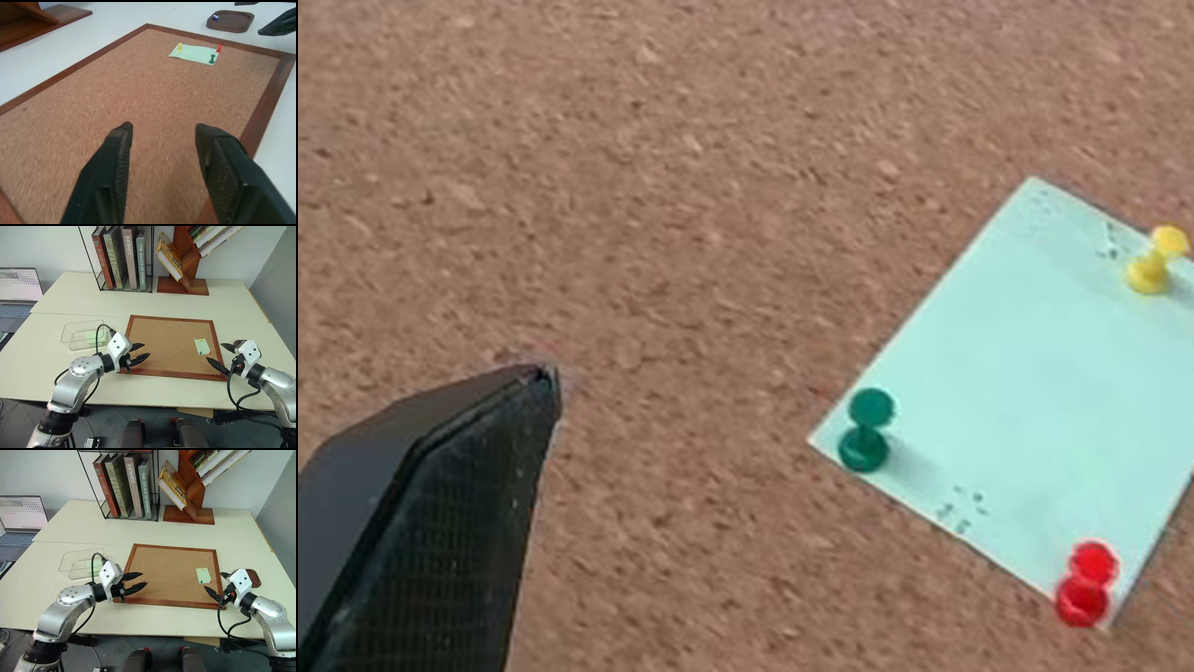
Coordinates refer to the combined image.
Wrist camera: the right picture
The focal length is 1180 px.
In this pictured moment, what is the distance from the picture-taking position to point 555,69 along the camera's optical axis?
221mm

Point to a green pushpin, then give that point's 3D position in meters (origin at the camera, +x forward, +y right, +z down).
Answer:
[864, 431], at (0.171, 0.017, 0.014)

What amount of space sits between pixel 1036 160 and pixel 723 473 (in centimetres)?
9.1

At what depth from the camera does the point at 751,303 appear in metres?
0.190

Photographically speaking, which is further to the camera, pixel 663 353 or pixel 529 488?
pixel 663 353

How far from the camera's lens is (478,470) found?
8.7 cm

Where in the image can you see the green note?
(1052, 395)

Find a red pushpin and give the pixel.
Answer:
[1085, 592]

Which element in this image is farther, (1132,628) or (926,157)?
(926,157)

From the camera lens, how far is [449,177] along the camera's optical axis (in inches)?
7.94

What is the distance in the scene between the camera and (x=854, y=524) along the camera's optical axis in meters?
0.167

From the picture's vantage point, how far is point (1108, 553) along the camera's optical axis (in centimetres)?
15.2

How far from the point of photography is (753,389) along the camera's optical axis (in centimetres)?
18.0

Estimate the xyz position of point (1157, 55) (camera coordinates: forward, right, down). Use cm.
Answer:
(24.1, 8.7, -6.0)

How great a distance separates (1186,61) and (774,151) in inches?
3.79

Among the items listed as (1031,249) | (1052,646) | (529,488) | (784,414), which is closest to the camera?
(529,488)

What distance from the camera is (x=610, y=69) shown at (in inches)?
8.75

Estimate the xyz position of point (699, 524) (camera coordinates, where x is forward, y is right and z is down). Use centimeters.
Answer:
(16.5, -0.6, 2.6)

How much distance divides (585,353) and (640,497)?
0.026m

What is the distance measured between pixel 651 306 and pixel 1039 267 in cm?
6.7
